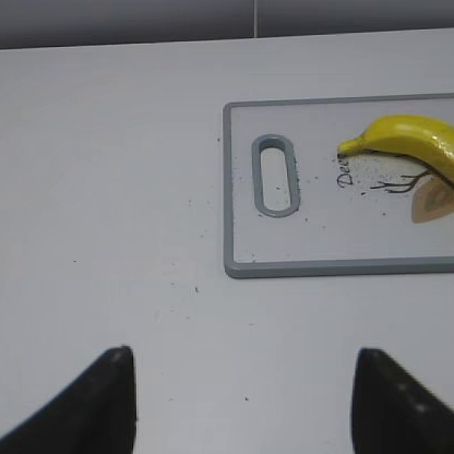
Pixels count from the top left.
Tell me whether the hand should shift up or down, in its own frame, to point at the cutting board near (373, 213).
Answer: down
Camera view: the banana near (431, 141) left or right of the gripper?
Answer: right
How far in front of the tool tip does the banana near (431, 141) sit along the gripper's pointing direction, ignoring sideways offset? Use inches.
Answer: about 14.3 inches
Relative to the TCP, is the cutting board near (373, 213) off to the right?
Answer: yes
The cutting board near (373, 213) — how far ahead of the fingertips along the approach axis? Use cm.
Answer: about 33.2 centimeters
